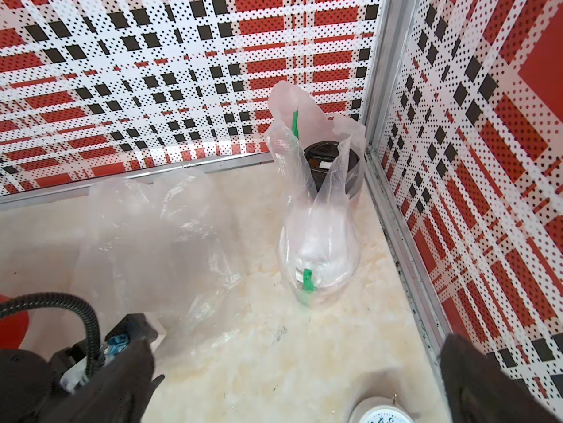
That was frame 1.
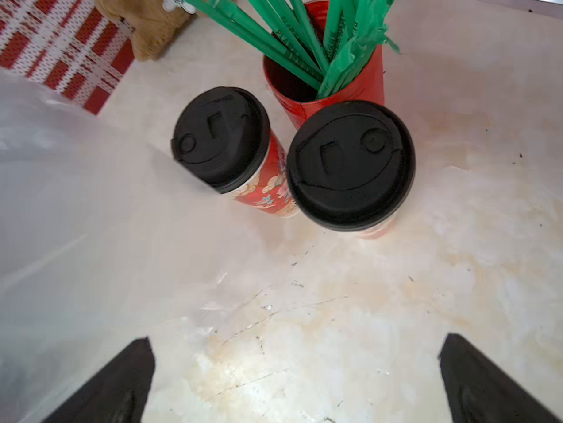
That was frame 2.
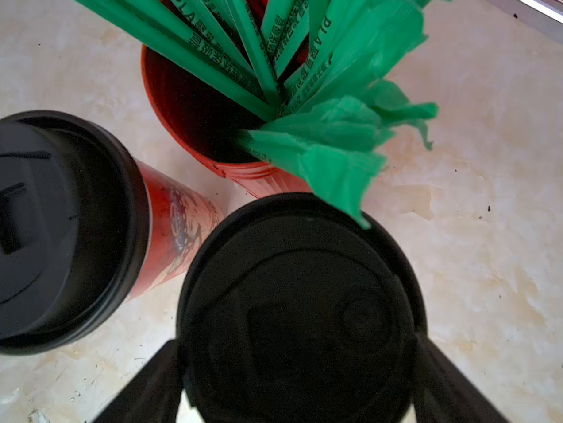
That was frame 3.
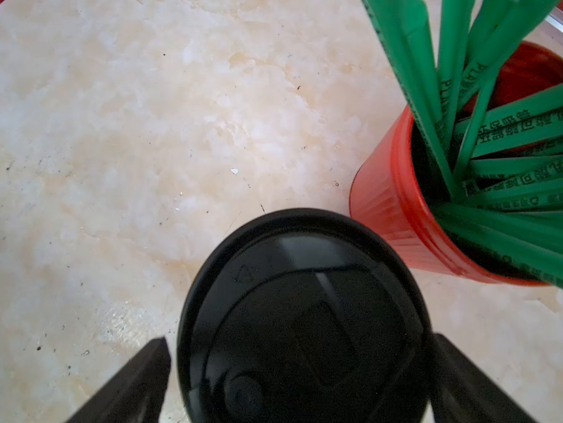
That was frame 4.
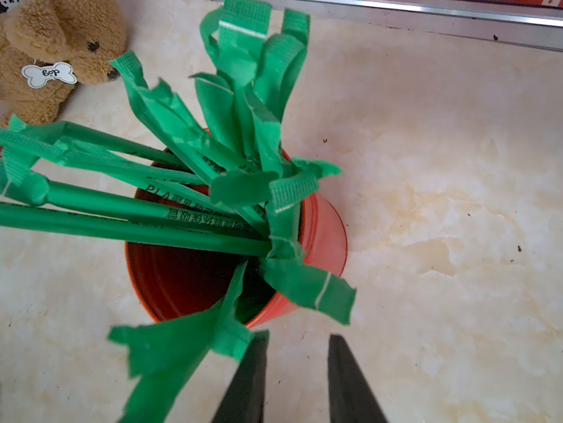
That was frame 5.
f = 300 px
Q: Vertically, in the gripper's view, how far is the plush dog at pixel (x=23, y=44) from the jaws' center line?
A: 7.6 centimeters up
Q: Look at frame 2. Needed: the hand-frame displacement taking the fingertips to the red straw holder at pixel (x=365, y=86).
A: 6.3 centimeters right, 4.7 centimeters up, 20.7 centimeters forward
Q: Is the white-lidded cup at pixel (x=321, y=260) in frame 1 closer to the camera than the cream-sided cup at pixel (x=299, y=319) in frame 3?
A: no
